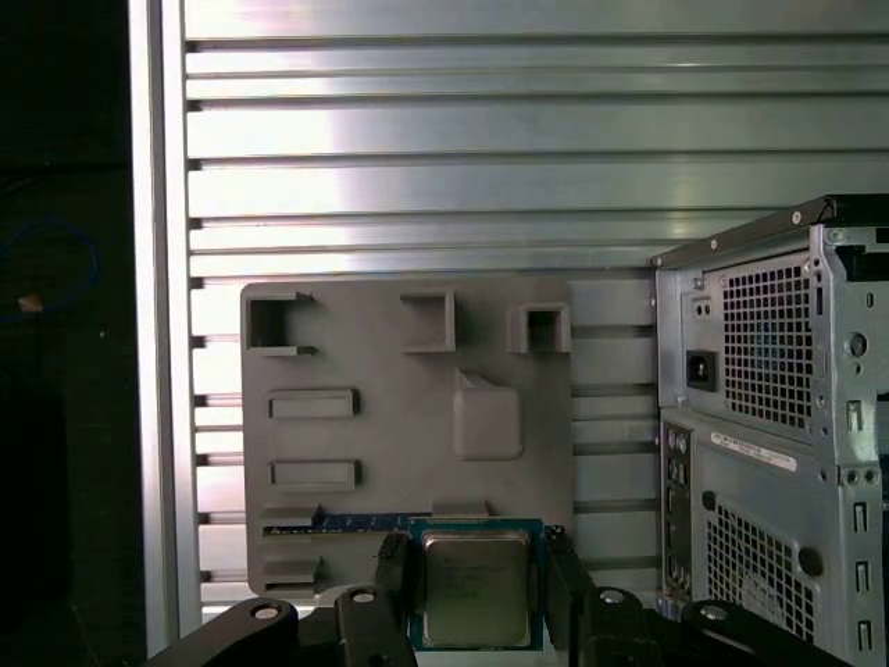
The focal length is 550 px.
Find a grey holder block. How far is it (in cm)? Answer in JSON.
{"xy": [486, 409], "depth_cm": 22.7}
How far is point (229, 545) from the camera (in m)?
0.37
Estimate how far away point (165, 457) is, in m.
0.37
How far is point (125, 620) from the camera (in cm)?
120.3
